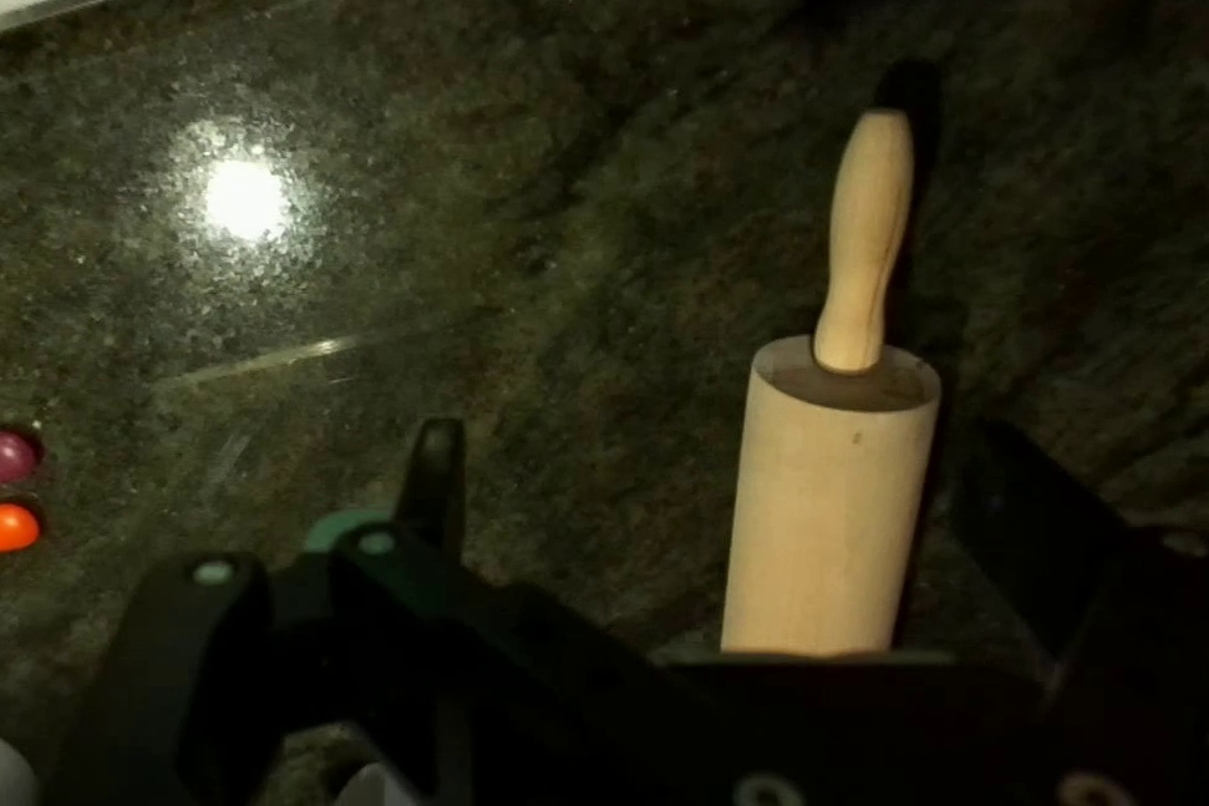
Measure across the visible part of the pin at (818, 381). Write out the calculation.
Actual span ≈ 6.2 cm
Edge pixels: (751, 373), (942, 396)
Span in pixels = √((942 − 751)² + (396 − 373)²) = 192 px
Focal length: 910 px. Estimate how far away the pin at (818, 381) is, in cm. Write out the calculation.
Distance from the camera = focal length × actual span ÷ span in pixels = 910 × 6.2 ÷ 192 = 29.4 cm
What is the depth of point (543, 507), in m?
0.39
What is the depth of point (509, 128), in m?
0.32
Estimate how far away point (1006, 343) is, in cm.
34.5
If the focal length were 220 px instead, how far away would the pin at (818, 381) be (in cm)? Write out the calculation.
Distance from the camera = focal length × actual span ÷ span in pixels = 220 × 6.2 ÷ 192 = 7.1 cm
